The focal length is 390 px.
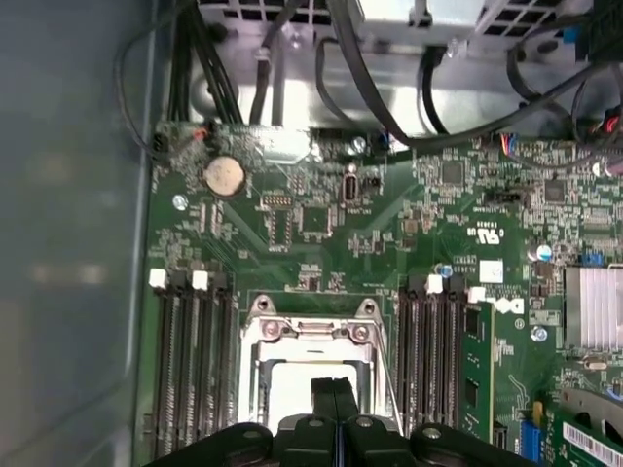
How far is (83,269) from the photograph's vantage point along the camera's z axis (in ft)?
0.486

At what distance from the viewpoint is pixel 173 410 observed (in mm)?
196

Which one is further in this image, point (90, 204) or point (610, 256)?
point (610, 256)

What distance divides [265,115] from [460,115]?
0.115 meters

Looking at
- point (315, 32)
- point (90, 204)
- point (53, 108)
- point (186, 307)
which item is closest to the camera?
point (53, 108)

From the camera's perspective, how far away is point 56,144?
0.130 m

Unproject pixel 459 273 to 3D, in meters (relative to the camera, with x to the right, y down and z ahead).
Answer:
(0.081, 0.019, 0.206)

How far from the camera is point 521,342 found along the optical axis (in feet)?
0.675

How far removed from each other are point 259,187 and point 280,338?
0.080 m

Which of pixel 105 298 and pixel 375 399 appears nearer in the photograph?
pixel 105 298

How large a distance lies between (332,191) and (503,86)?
0.125m

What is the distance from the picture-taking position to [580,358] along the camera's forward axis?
8.07 inches

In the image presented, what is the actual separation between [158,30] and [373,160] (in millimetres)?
135

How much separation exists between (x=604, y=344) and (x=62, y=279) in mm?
249

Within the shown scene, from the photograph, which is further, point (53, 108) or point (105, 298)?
point (105, 298)

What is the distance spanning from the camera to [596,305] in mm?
197

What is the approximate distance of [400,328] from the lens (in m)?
0.201

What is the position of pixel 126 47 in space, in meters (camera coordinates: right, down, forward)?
(-0.081, -0.084, 0.170)

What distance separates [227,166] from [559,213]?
18.3cm

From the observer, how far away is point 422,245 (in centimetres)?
20.8

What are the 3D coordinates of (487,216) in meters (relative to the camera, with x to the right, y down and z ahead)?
(0.097, -0.012, 0.210)

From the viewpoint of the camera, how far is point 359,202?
208 mm

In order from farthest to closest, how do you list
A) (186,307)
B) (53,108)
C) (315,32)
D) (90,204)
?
(315,32), (186,307), (90,204), (53,108)
